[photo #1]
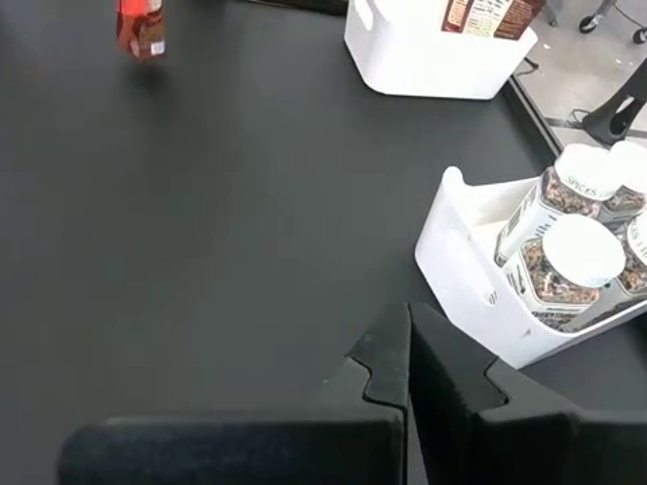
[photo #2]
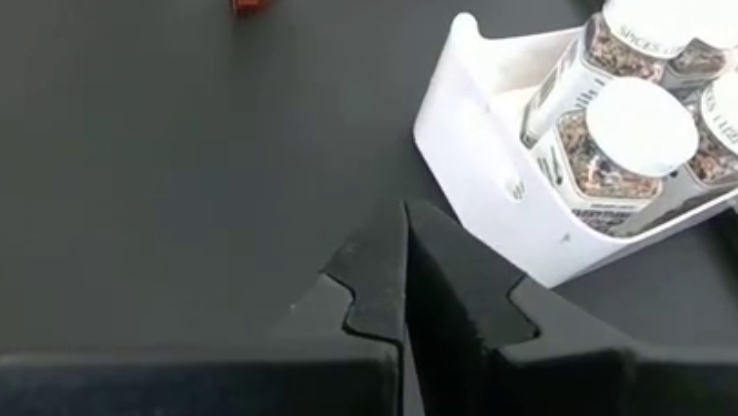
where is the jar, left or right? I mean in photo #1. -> right
